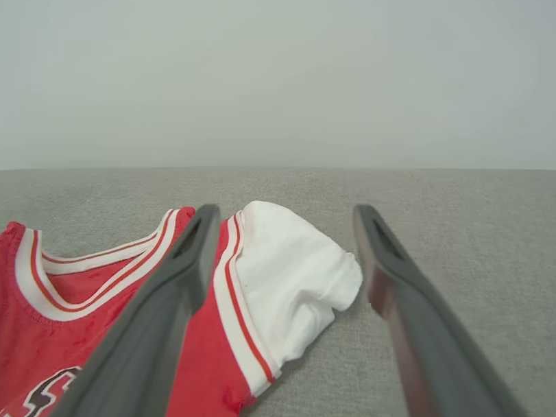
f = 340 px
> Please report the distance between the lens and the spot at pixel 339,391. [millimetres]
~185 mm
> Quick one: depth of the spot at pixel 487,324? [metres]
~0.213 m
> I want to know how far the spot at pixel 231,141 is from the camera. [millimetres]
~625 mm
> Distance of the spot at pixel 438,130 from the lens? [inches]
~21.5 in
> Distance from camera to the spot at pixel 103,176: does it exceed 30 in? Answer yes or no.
No
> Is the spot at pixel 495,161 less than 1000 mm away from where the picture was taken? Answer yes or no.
Yes
